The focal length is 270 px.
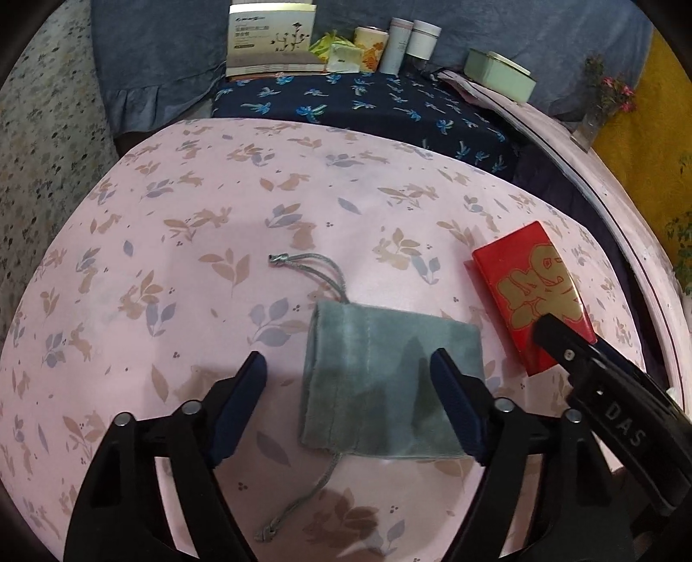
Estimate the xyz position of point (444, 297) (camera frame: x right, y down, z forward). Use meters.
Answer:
(0.059, 0.010, 0.154)

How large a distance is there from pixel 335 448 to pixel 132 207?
0.225m

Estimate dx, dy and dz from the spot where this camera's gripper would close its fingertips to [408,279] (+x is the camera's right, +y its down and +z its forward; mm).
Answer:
(37, -36, 25)

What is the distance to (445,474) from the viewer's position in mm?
98

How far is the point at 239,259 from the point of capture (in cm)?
14.6

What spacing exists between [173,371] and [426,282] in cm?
15.0

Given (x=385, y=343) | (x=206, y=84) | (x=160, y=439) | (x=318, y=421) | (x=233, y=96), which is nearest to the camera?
(x=160, y=439)

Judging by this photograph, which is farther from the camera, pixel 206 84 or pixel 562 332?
pixel 206 84

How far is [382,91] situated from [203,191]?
0.479 m

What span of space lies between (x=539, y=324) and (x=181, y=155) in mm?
319

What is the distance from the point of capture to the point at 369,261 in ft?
0.515

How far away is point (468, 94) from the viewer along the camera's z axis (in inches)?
22.19

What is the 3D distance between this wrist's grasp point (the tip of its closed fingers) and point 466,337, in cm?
6.6

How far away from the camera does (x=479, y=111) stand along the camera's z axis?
56.0cm

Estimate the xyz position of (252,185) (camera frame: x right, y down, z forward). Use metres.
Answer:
(-0.072, -0.073, 0.185)

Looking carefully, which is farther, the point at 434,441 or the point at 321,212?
the point at 321,212

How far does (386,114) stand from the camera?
38.1 cm

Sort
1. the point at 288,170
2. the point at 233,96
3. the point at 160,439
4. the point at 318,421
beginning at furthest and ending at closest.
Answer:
the point at 233,96
the point at 288,170
the point at 318,421
the point at 160,439

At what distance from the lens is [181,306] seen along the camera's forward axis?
0.410 feet

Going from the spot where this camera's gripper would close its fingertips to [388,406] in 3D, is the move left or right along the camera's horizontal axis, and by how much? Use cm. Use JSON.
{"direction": "right", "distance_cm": 1.8}

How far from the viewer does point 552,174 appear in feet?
1.609

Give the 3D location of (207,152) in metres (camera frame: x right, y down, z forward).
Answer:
(-0.132, -0.121, 0.207)

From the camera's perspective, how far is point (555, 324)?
11.1cm

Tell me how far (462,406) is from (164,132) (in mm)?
380

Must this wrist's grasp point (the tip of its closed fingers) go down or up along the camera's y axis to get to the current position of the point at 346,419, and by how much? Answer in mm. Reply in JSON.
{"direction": "down", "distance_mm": 21}

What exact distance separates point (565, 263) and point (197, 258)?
0.325 meters

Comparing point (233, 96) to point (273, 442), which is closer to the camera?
point (273, 442)
